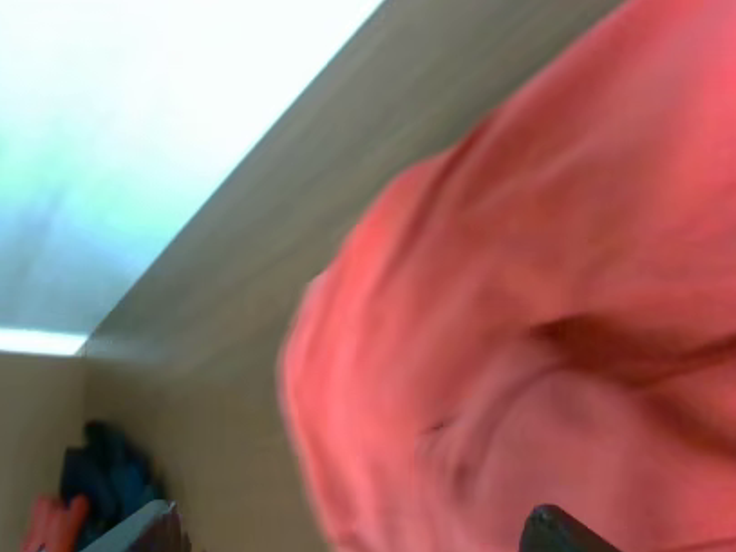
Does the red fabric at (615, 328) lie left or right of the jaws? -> Right
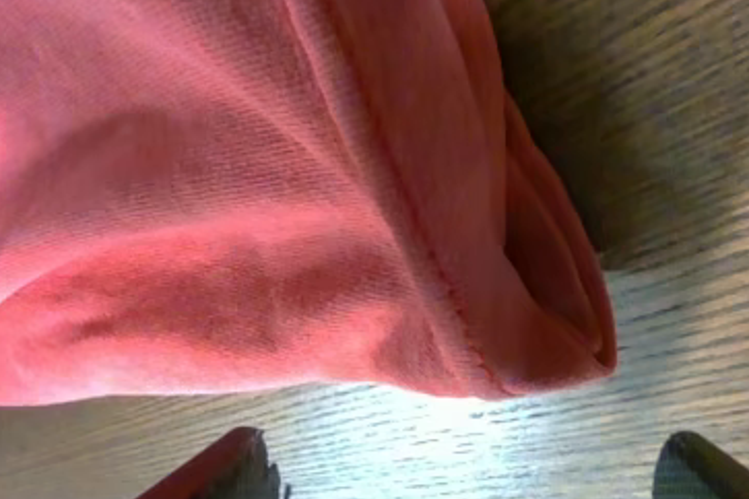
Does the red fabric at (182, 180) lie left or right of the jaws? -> Left
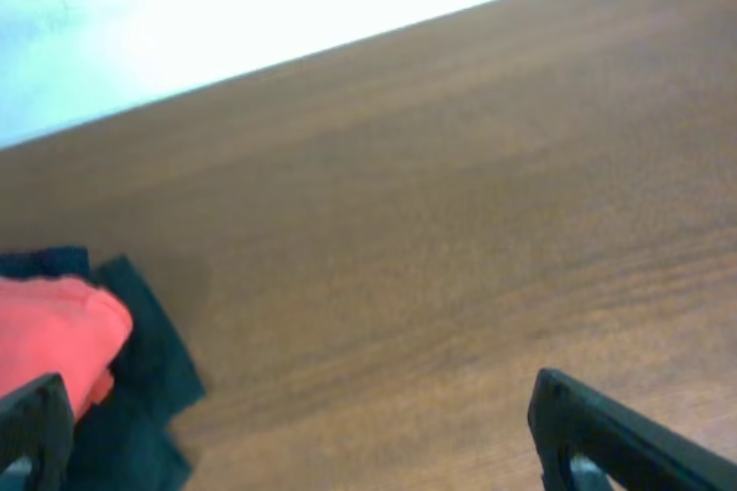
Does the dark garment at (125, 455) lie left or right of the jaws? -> Left
